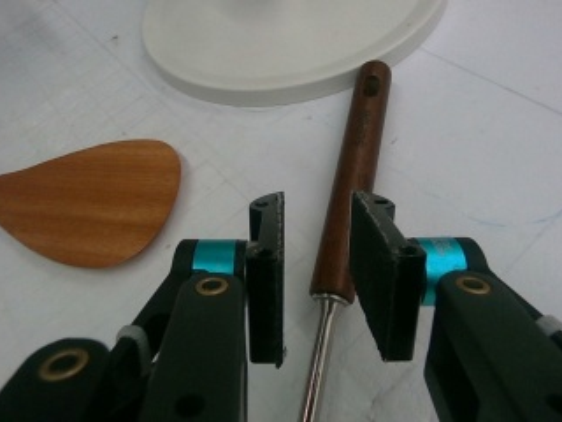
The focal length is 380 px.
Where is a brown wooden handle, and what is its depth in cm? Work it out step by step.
Location: (355, 167)
Edges: (337, 177), (373, 183)
Size in the image = √((373 − 337)² + (183 − 177)²) = 36 px
Physical size ≈ 1.6 cm
Distance from the camera = focal length × physical size / size in the image = 380 × 1.6 / 36 = 16.9 cm
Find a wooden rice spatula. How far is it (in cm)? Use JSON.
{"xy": [83, 206], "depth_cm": 19.4}
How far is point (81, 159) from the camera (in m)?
0.212
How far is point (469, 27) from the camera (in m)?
0.213
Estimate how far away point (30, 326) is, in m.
0.172
